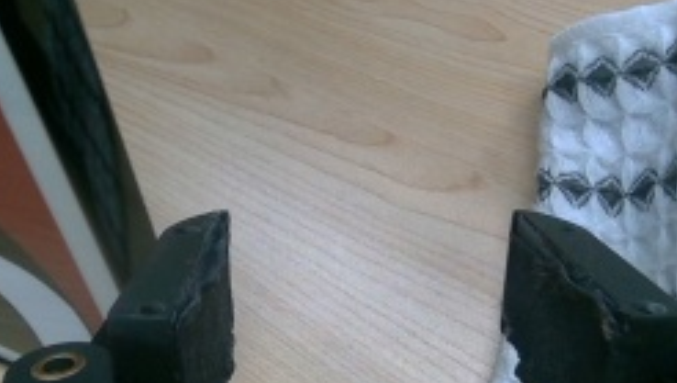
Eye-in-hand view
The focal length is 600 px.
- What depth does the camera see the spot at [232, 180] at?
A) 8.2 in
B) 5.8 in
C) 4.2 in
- A
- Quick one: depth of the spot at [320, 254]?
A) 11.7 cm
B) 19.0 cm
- B
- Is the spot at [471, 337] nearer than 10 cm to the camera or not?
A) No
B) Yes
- A
